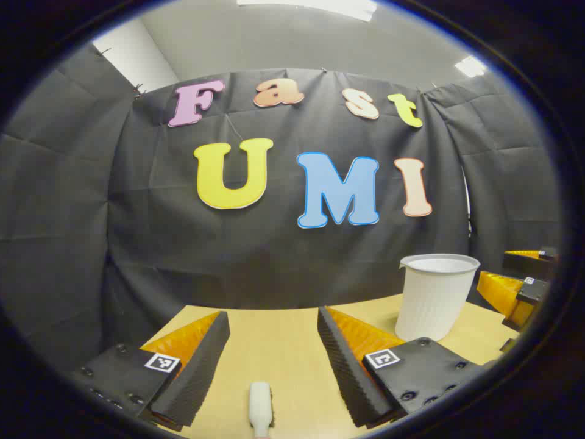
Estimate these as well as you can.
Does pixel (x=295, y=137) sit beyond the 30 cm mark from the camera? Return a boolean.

True

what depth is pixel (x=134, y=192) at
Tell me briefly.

About 52.1 cm from the camera.

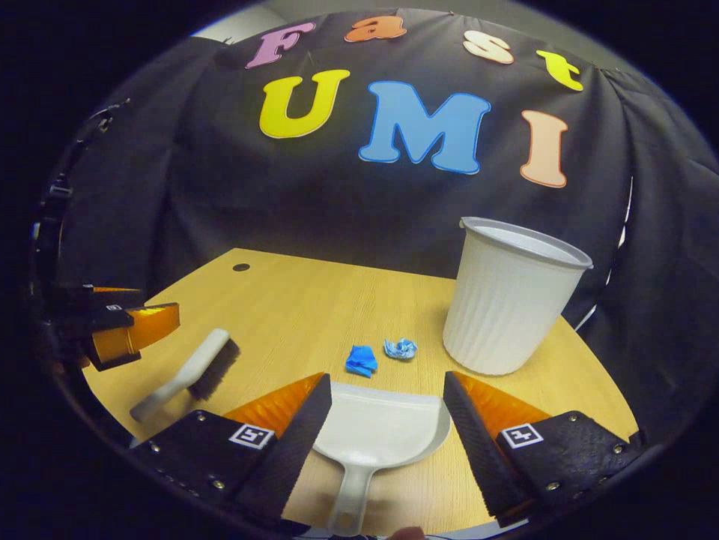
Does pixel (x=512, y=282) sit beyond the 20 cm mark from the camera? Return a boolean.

True

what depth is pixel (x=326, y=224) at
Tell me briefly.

About 65.4 cm from the camera.

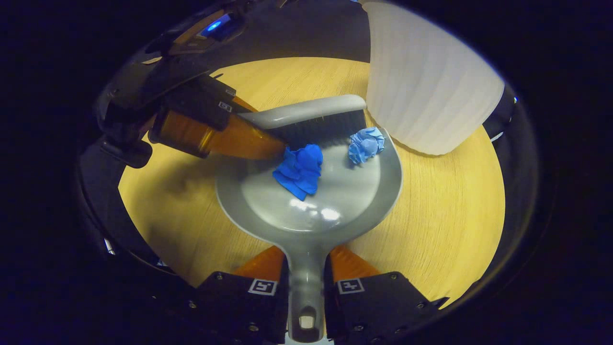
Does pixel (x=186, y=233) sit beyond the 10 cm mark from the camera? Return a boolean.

True

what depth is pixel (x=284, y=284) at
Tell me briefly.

About 7.2 cm from the camera.

